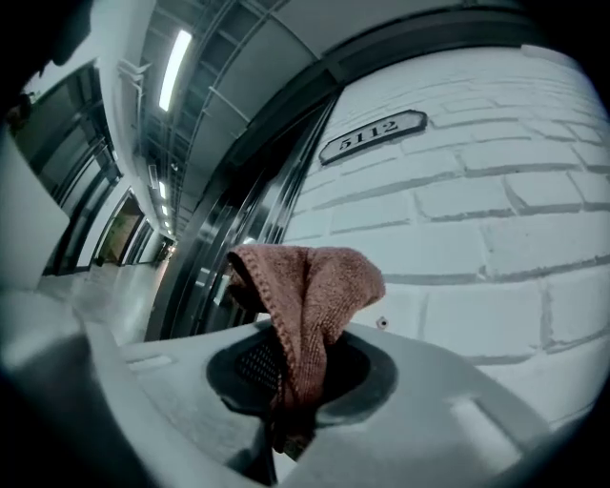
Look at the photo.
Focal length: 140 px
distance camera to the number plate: 246 millimetres.
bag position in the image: Not in the image.
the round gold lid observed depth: Round gold lid not visible.
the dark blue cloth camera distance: Dark blue cloth not visible.
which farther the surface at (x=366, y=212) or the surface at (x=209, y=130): The surface at (x=209, y=130).
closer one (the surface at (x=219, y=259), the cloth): The cloth.
